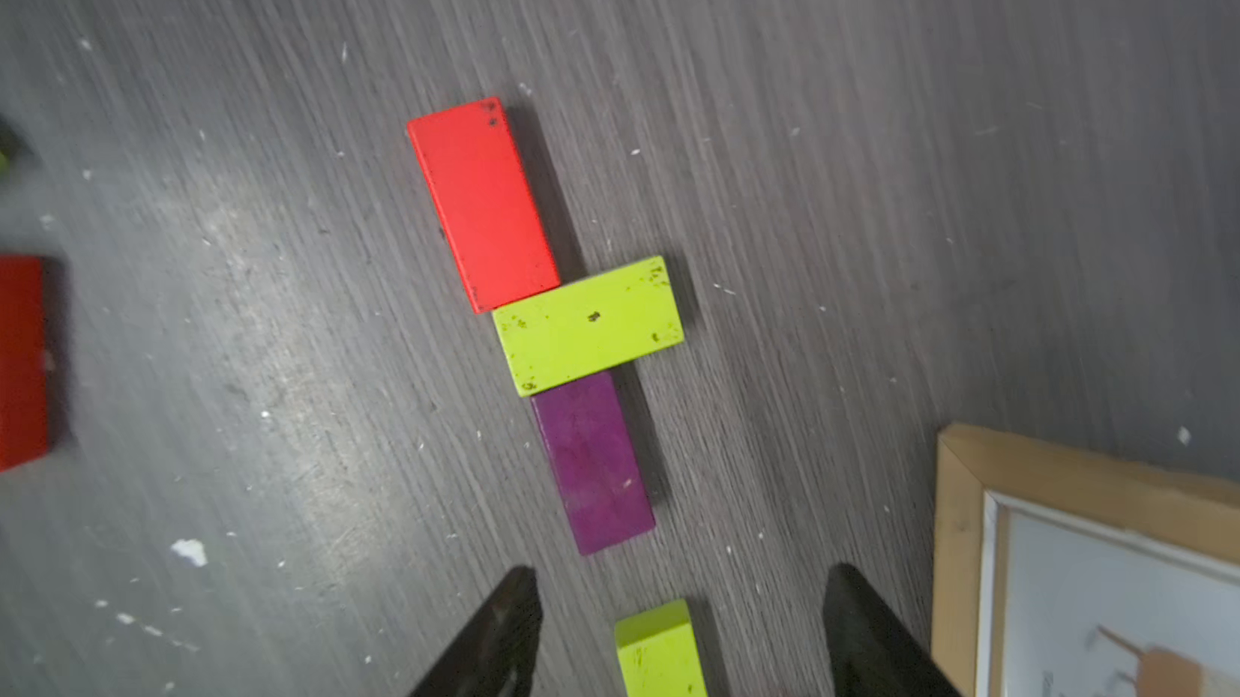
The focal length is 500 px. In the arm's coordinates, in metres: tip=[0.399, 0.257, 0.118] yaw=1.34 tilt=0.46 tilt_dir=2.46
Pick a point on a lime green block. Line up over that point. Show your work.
Lime green block: at (600, 321)
Going straight down, the gripper lands at: (638, 429)
Gap right in the picture: about -0.015 m
Gap up in the picture: about 0.041 m
Picture right, in the arm's axes = (cos(yaw), sin(yaw)) = (cos(1.34), sin(1.34)) = (0.229, 0.973)
Picture up, in the arm's axes = (-sin(yaw), cos(yaw)) = (-0.973, 0.229)
Move = gap right * picture right + gap up * picture up = -0.015 * (0.229, 0.973) + 0.041 * (-0.973, 0.229) = (-0.043, -0.005) m
Target = tip + move = (0.399, 0.257) + (-0.043, -0.005) = (0.356, 0.252) m
Distance to move = sqrt((-0.043)^2 + (-0.005)^2) = 0.043 m
Lined up before the move (within 0.02 m)? 0.043 >= 0.02, so no
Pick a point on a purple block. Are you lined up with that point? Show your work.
Purple block: at (579, 412)
Going straight down, the gripper lands at: (638, 429)
Gap right in the picture: about -0.022 m
Gap up in the picture: about 0.011 m
Picture right, in the arm's axes = (cos(yaw), sin(yaw)) = (cos(1.34), sin(1.34)) = (0.229, 0.973)
Picture up, in the arm's axes = (-sin(yaw), cos(yaw)) = (-0.973, 0.229)
Move = gap right * picture right + gap up * picture up = -0.022 * (0.229, 0.973) + 0.011 * (-0.973, 0.229) = (-0.016, -0.019) m
Target = tip + move = (0.399, 0.257) + (-0.016, -0.019) = (0.383, 0.238) m
Distance to move = sqrt((-0.016)^2 + (-0.019)^2) = 0.025 m
Lined up (within 0.02 m)? 0.025 >= 0.02, so no
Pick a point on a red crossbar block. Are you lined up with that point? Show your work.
Red crossbar block: at (465, 146)
Going straight down, the gripper lands at: (638, 429)
Gap right in the picture: about -0.058 m
Gap up in the picture: about 0.094 m
Picture right, in the arm's axes = (cos(yaw), sin(yaw)) = (cos(1.34), sin(1.34)) = (0.229, 0.973)
Picture up, in the arm's axes = (-sin(yaw), cos(yaw)) = (-0.973, 0.229)
Move = gap right * picture right + gap up * picture up = -0.058 * (0.229, 0.973) + 0.094 * (-0.973, 0.229) = (-0.105, -0.035) m
Target = tip + move = (0.399, 0.257) + (-0.105, -0.035) = (0.294, 0.222) m
Distance to move = sqrt((-0.105)^2 + (-0.035)^2) = 0.111 m
Lined up (within 0.02 m)? 0.111 >= 0.02, so no
